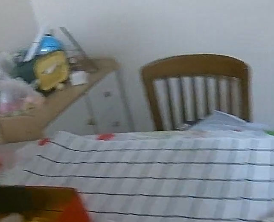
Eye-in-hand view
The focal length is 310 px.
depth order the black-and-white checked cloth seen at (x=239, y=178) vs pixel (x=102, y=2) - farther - pixel (x=102, y=2)
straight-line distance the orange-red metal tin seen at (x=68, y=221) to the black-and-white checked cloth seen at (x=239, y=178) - 27.8 cm
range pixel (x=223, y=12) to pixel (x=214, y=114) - 40.3 cm
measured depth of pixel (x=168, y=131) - 70.2 cm
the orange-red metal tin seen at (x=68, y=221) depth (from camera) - 42.7 cm
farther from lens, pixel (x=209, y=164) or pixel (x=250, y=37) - pixel (x=250, y=37)
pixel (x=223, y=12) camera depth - 116.7 cm
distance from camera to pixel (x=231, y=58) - 109.4 cm
